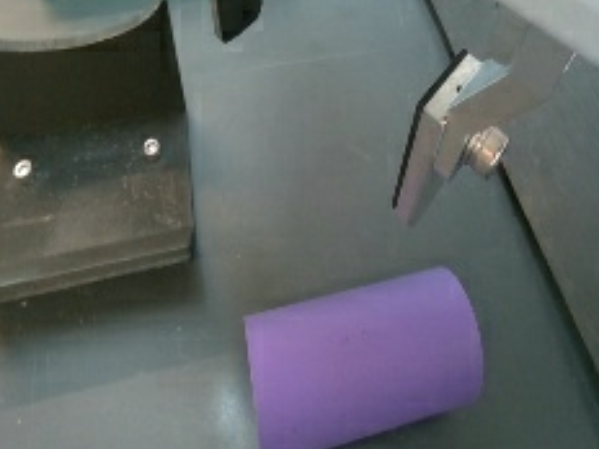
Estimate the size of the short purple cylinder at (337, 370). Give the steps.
Physical span ≈ 9.8 cm
Endpoints: (253, 392), (478, 336)
Span in the image = sqrt((478 - 253)^2 + (392 - 336)^2) = 232 px
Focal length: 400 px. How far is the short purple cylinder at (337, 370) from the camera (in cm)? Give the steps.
Distance = focal length * physical span / span in the image = 400 * 9.8 / 232 = 16.9 cm
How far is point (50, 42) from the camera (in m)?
0.225
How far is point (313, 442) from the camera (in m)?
0.166
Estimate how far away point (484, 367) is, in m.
0.217
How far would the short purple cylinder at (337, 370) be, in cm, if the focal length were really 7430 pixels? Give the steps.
Distance = focal length * physical span / span in the image = 7430 * 9.8 / 232 = 313.9 cm
